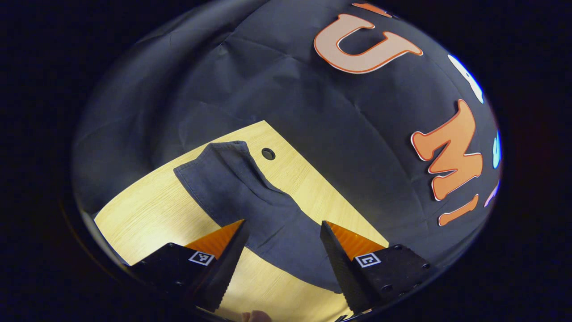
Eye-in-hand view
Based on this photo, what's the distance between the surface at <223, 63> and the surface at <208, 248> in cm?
Just about 64.6 cm.
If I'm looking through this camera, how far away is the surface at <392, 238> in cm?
Estimated at 60.0 cm.
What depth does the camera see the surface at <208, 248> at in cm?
I'd say 7.8 cm.
